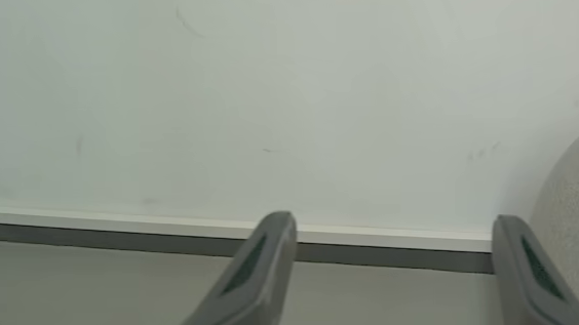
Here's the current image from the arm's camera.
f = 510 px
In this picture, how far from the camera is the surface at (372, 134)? About 64.3 centimeters from the camera.
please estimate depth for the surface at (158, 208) It's about 81.7 centimeters away.
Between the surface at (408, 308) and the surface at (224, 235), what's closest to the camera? I'd say the surface at (408, 308).
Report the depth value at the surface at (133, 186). Approximately 80.5 centimeters.
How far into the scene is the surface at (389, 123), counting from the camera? Roughly 62.8 centimeters from the viewpoint.
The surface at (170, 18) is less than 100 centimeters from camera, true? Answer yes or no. yes
